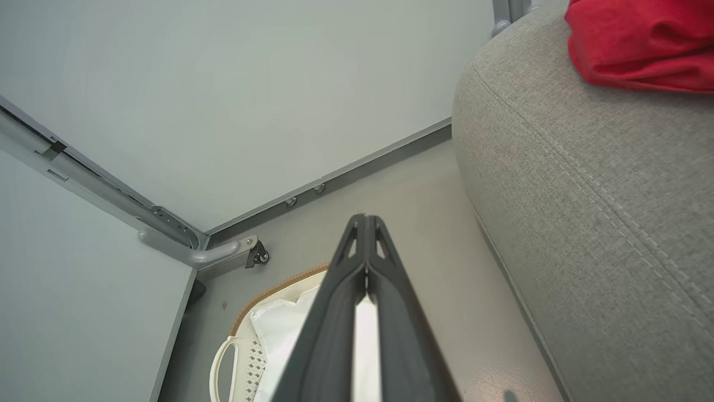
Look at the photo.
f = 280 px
> Which lies at a shorter distance from the camera: the spot at [184, 31] or the spot at [573, 118]?
The spot at [573, 118], it seems.
> From where the camera sits, does the spot at [274, 362] lie nearer than the spot at [370, 116]? Return a boolean.
true
> Depth of the spot at [99, 125] from the viewer? A rough figure will do.
Looks like 58 cm.
> Estimate how far from the lens the spot at [284, 255] is. A rough figure will do.
74 cm from the camera.
> What's the distance from my viewpoint to the spot at [114, 225]? A rough figure will do.
Maybe 60 cm.
> The spot at [573, 118] and the spot at [284, 255]: distance? A rough figure will do.
It comes to 69 cm.
> How far is the spot at [99, 125] from the spot at [274, 362]? A rough figure will do.
Estimated: 63 cm.
